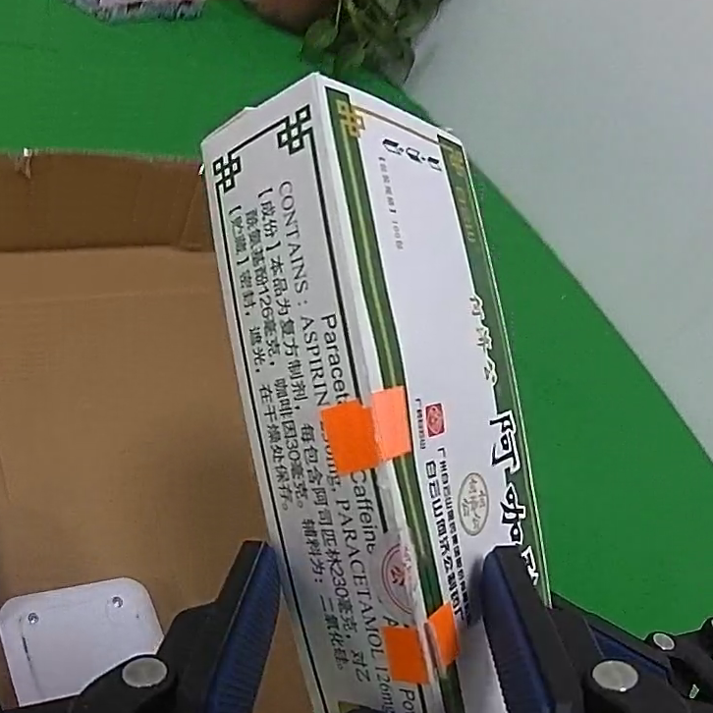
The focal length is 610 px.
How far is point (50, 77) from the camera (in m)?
0.487
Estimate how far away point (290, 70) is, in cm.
74.2
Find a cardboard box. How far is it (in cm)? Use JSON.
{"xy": [371, 354], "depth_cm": 10.4}
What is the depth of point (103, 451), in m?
0.277
